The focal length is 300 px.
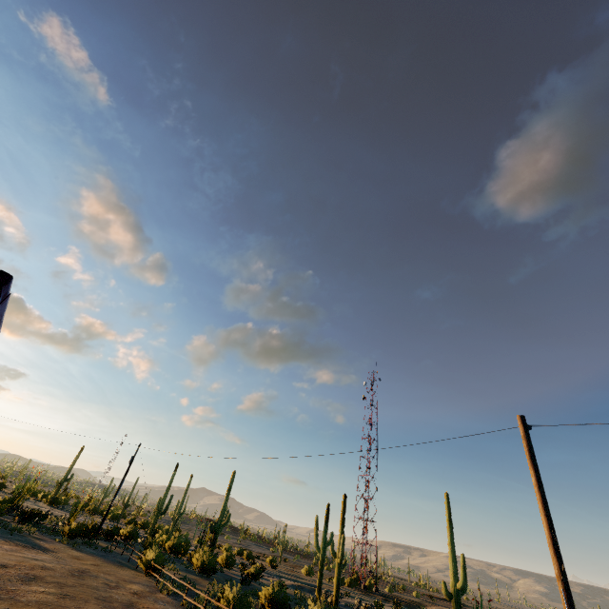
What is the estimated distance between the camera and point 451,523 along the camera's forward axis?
26.1 m

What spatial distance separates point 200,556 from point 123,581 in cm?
1486

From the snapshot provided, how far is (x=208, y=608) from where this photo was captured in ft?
54.3

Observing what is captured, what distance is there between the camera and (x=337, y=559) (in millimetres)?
33156

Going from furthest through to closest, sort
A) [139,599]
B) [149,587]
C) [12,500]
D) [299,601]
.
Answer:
1. [12,500]
2. [299,601]
3. [149,587]
4. [139,599]

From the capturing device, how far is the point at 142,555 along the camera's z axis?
23.3m

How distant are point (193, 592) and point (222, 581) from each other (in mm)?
8227

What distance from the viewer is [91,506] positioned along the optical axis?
68.9 metres

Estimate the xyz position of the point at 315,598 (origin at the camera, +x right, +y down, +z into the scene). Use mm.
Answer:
(1172, 31453, 32625)

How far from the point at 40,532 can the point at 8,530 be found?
342cm

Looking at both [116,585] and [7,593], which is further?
[116,585]

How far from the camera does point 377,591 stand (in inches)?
2825

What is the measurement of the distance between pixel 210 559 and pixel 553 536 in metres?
31.4

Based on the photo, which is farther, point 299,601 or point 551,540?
point 299,601

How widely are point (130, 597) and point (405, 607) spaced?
68501 millimetres

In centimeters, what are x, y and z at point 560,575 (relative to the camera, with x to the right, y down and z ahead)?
(563, 595, 669)

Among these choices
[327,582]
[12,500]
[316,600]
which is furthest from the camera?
[327,582]

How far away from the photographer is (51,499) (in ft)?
188

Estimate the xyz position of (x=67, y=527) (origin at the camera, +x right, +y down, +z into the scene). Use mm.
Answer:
(-21076, 19809, 27031)

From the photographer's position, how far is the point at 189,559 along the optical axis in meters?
32.3

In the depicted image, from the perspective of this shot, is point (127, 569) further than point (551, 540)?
Yes

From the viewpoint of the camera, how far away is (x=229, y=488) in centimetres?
3725

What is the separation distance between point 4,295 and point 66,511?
7428cm
